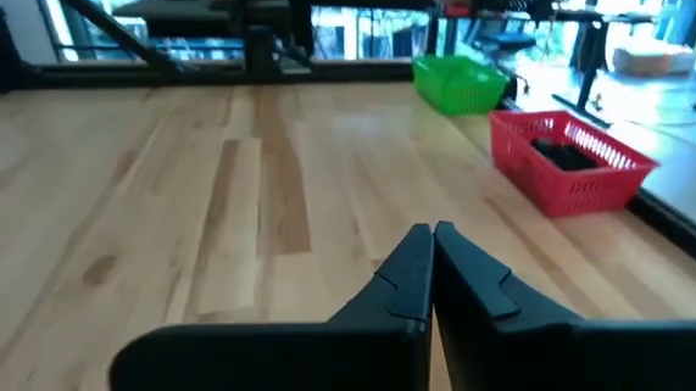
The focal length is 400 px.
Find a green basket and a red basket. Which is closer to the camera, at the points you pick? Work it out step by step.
Green basket: pixel (458, 85), depth ≈ 58.1 cm
Red basket: pixel (567, 194), depth ≈ 36.1 cm
Comparison: 36.1 < 58.1
Closer: red basket
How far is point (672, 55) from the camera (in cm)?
417.9
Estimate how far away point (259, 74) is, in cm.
67.9
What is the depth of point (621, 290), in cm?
30.4
